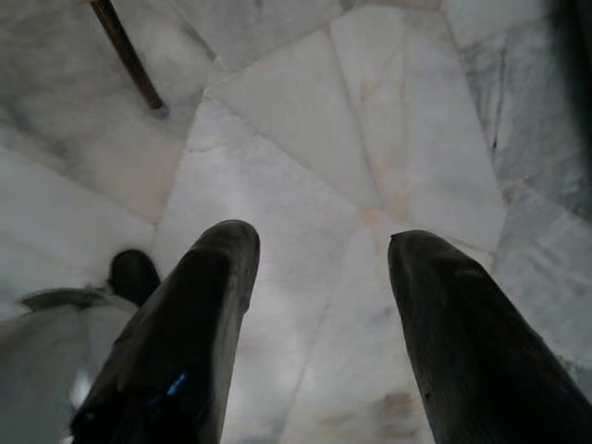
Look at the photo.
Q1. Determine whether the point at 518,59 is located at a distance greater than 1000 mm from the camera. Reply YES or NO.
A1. NO

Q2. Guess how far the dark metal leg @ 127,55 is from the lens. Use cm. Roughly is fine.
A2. 44

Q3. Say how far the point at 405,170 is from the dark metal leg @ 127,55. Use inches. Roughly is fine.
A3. 19

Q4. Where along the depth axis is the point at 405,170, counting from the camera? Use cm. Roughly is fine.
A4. 70

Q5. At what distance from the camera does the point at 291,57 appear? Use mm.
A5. 652

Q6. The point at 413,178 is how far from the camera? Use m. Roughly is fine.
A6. 0.71

